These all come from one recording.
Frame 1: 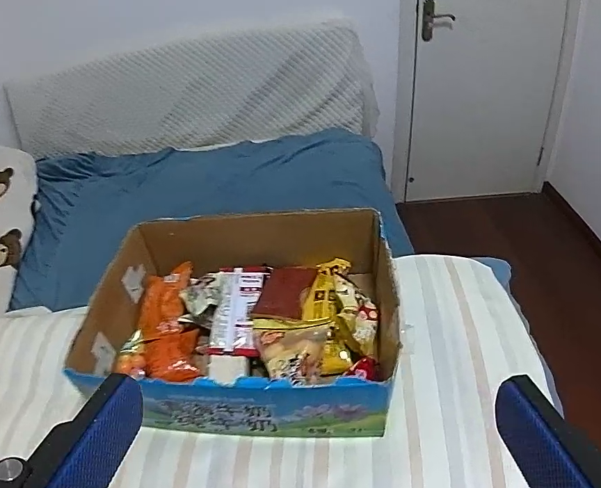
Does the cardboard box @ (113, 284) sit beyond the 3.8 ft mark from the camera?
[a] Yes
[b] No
b
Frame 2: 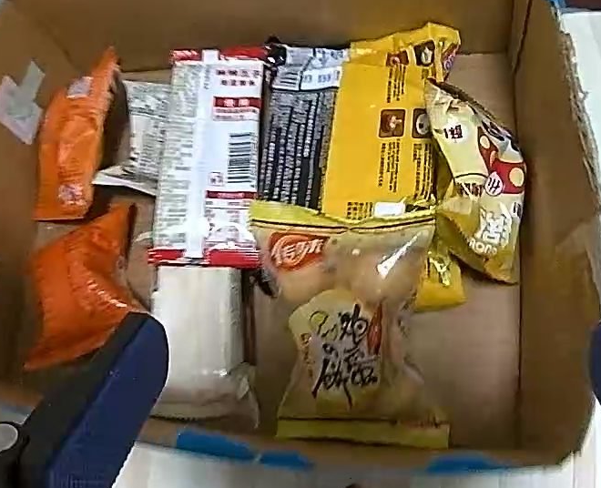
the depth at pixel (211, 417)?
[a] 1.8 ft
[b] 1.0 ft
b
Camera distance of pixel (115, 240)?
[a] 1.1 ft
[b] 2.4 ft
a
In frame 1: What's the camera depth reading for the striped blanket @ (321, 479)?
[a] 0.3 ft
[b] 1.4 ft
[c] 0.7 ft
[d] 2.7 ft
b
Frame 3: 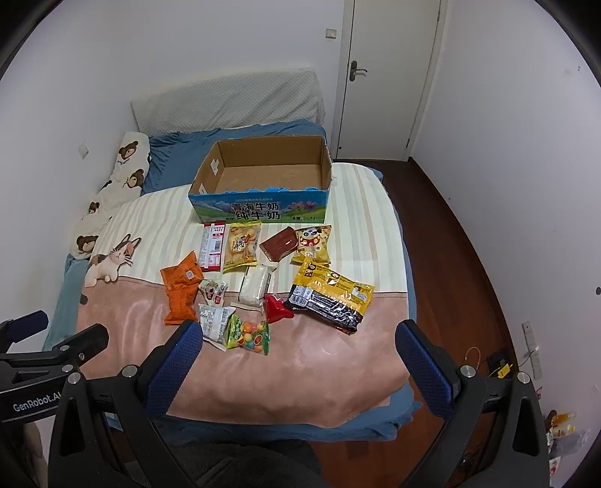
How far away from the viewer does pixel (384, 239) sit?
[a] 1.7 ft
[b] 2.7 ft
a
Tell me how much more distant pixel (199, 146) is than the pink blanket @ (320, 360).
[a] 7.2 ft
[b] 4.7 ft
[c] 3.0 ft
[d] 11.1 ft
c
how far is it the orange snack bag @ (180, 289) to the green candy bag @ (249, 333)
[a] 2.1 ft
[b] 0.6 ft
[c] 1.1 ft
b
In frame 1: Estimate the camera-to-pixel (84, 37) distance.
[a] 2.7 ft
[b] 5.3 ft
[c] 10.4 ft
b
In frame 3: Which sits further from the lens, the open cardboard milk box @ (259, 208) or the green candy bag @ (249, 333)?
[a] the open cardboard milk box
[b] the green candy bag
a
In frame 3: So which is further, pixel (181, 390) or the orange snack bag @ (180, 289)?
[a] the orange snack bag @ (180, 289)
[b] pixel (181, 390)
a
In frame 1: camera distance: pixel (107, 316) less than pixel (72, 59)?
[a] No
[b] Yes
b
